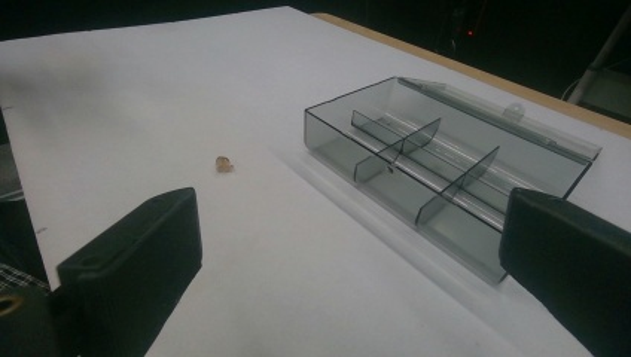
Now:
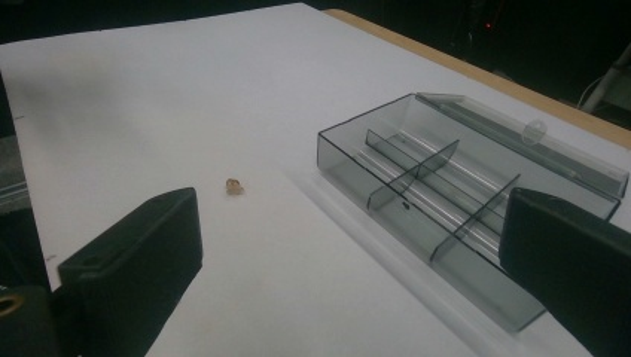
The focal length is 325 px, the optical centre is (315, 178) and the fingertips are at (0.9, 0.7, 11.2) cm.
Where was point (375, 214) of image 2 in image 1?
[362, 187]
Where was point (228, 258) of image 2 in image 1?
[218, 227]
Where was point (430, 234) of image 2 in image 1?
[415, 196]
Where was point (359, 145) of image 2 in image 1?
[345, 126]
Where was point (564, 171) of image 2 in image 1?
[539, 139]
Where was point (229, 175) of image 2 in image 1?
[219, 153]
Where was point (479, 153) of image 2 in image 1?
[461, 133]
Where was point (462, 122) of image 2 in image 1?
[443, 102]
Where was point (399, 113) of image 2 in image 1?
[383, 97]
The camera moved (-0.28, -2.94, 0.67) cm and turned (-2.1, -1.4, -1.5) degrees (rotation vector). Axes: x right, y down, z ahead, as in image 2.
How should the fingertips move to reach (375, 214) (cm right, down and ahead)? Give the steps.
Same point in image 1: (362, 187)
Lens distortion: small
Corrected for the turn = (362, 187) rotated by (2.1, 1.4, 1.5) degrees = (370, 176)
Shift in y = 176 - 214 = -38 px
Pixels from centre = 176 - 178 = -2 px
Depth = (focal length * move down - pixels from centre * move ahead) / shift = (325 * (-2.94) - (-2) * 0.67) / (-38) = (-955.5 - (-1.34)) / (-38) = -954.16 / (-38) = 25.1 cm
Right of the camera = (x - centre x) * depth / focal length = (375 - 315) * 25.1 / 325 = 4.6 cm
Down from the camera = (y - centre y) * depth / focal length = (214 - 178) * 25.1 / 325 = 2.8 cm
Offset = (right, down, depth) - fingertips = (4.6, 2.8, 25.1) - (0.9, 0.7, 11.2) = (3.7, 2.1, 13.9) cm
If I closed now, would that point be between the fingertips? no
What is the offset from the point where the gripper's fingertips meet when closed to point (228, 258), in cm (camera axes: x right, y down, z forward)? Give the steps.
Same point in image 1: (218, 227)
Lens distortion: small
Corrected for the turn = (218, 227) rotated by (2.1, 1.4, 1.5) degrees = (226, 212)
Shift in y = 212 - 258 = -46 px
Pixels from centre = 212 - 178 = 34 px
Depth = (focal length * move down - pixels from centre * move ahead) / shift = (325 * (-2.94) - 34 * 0.67) / (-46) = (-955.5 - 22.78) / (-46) = -978.28 / (-46) = 21.3 cm
Right of the camera = (x - centre x) * depth / focal length = (228 - 315) * 21.3 / 325 = -5.7 cm
Down from the camera = (y - centre y) * depth / focal length = (258 - 178) * 21.3 / 325 = 5.2 cm
Offset = (right, down, depth) - fingertips = (-5.7, 5.2, 21.3) - (0.9, 0.7, 11.2) = (-6.6, 4.5, 10.1) cm
If I closed now, would that point be between the fingertips? no
